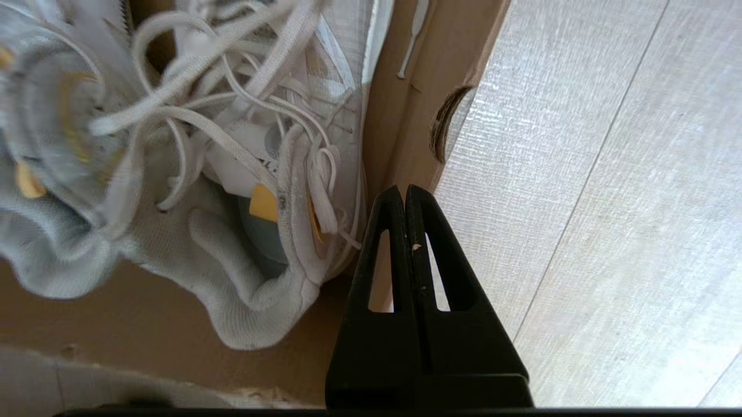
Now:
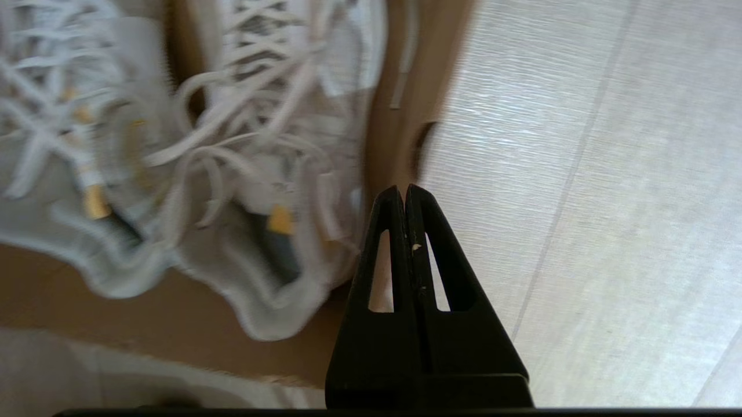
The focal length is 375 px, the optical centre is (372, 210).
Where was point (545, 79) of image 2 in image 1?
[575, 50]
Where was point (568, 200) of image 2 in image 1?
[588, 191]
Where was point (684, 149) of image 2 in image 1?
[721, 139]
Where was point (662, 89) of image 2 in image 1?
[706, 68]
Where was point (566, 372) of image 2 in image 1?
[568, 375]
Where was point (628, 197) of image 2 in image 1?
[653, 190]
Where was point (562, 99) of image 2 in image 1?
[592, 76]
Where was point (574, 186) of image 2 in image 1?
[596, 175]
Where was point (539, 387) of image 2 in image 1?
[539, 388]
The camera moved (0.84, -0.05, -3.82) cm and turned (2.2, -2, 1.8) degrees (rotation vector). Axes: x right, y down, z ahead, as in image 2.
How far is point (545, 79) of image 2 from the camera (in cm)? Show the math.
Match in image 1: (575, 50)
Lens distortion: small
Without the rotation = (575, 50) rotated by (-2.2, 2, -1.8) degrees = (584, 57)
Parallax in x = 584 - 545 = 39 px
Pixels from centre = 584 - 372 = 212 px
Depth = (focal length · move right - pixels from centre · move ahead) / parallax = (375 · 0.84 - 212 · (-3.82)) / 39 = (315 - (-809.84)) / 39 = 1124.84 / 39 = 28.8 cm
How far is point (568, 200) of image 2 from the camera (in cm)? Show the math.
Match in image 1: (588, 191)
Lens distortion: small
Without the rotation = (588, 191) rotated by (-2.2, 2, -1.8) degrees = (605, 198)
Parallax in x = 605 - 568 = 37 px
Pixels from centre = 605 - 372 = 233 px
Depth = (focal length · move right - pixels from centre · move ahead) / parallax = (375 · 0.84 - 233 · (-3.82)) / 37 = (315 - (-890.06)) / 37 = 1205.06 / 37 = 32.6 cm
